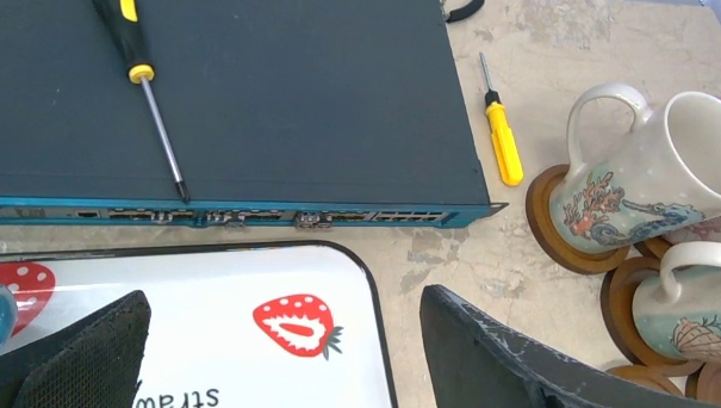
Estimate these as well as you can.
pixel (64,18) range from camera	36.0 centimetres.
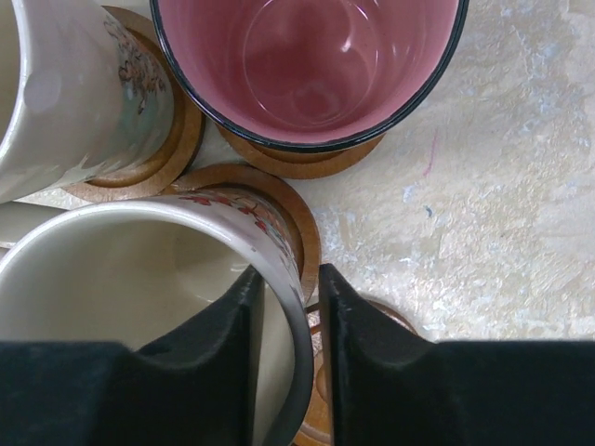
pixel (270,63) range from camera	22.4 centimetres.
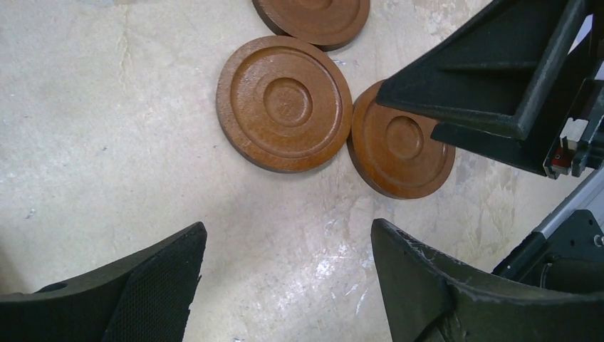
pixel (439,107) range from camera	14.6 centimetres.
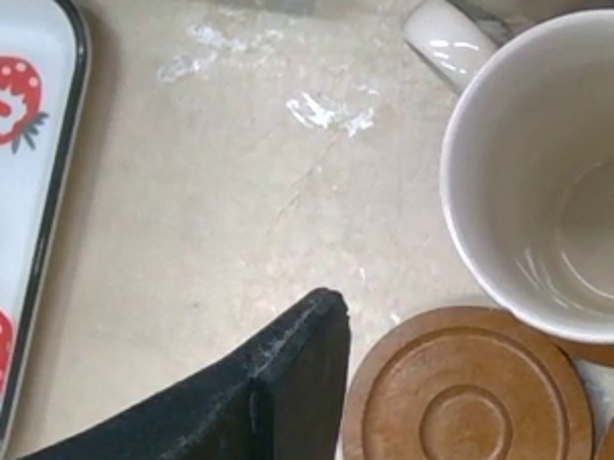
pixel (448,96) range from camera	40.3 centimetres.
